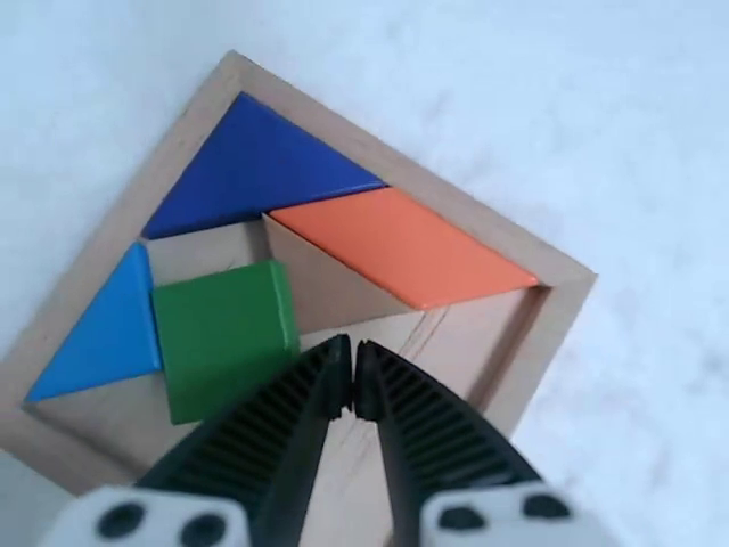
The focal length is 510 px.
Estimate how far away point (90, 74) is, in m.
0.143
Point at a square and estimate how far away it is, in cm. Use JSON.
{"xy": [226, 325], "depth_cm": 12.8}
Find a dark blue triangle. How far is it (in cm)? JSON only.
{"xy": [259, 164], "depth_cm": 13.7}
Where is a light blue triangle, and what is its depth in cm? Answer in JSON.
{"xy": [109, 347], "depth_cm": 12.9}
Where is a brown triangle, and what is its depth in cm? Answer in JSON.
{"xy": [333, 296], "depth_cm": 13.5}
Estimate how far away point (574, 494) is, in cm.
13.8
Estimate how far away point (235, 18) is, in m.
0.149
